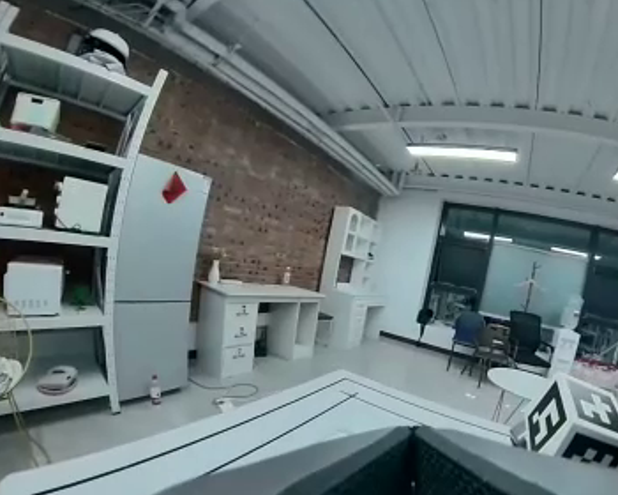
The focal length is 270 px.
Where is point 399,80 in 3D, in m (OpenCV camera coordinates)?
(0.737, -1.619, 2.318)

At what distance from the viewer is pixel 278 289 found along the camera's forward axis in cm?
295.4

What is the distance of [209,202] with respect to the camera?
2.62m

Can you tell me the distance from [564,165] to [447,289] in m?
2.66

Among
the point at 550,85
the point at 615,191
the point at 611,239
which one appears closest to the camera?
the point at 550,85

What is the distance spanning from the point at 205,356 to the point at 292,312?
0.96m

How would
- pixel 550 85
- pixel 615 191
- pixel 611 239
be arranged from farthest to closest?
pixel 611 239 → pixel 615 191 → pixel 550 85

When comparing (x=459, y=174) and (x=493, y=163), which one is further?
(x=459, y=174)

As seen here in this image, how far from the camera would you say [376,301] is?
398.0cm

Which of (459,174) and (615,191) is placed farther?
(459,174)

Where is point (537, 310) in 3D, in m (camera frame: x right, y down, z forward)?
(3.473, 0.873, 3.019)

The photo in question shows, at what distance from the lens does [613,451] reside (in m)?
0.07

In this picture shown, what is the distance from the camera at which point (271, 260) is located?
3237 mm

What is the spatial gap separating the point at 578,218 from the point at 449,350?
3050mm

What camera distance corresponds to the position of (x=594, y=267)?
2503 mm

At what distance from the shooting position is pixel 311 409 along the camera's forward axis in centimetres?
53.2

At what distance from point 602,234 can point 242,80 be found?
507.3 cm

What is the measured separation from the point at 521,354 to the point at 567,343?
0.70 meters

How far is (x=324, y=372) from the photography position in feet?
8.60

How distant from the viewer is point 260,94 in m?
2.48

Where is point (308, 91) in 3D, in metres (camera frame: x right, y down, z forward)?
(-0.097, -1.752, 2.986)

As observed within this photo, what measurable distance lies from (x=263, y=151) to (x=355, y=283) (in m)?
2.32

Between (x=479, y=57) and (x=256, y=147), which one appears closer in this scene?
(x=479, y=57)
